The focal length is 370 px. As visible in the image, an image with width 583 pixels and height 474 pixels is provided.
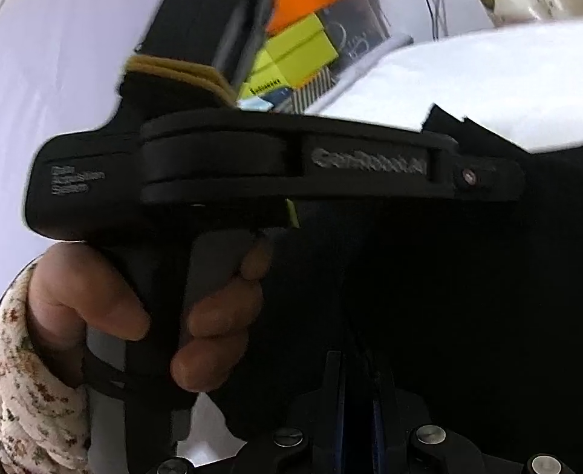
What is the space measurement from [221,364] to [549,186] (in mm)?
167

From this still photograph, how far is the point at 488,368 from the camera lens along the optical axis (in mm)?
117

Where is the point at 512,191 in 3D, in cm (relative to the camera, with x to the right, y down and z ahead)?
(9.0, -2.1, 13.4)

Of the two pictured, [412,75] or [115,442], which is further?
[412,75]

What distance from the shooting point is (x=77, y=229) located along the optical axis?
8.7 centimetres

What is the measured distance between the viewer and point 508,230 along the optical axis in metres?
0.149

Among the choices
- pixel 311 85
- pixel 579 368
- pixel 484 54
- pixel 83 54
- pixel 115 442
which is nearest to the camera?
pixel 579 368

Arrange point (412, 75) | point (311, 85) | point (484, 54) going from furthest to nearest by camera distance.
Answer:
point (311, 85) → point (412, 75) → point (484, 54)

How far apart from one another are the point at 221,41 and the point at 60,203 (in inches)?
2.24

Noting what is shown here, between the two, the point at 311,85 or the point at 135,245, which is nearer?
the point at 135,245

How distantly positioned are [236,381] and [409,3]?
76.9cm

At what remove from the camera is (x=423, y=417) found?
0.079 metres

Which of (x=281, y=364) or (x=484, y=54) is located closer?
(x=281, y=364)

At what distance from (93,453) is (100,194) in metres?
0.109

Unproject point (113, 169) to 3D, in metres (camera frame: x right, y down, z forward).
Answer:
(-0.044, -0.017, 0.083)

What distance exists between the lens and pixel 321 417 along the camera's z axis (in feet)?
0.275

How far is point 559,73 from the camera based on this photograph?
245 mm

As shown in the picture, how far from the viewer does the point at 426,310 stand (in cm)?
15.1

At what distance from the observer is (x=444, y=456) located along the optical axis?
62mm

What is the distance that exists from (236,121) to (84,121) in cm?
116.2

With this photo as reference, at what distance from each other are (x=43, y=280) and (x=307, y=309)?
13.2 cm

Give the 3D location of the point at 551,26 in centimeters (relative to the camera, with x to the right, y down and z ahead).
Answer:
(30.8, -27.8, 32.9)

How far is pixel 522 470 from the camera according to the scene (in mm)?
57
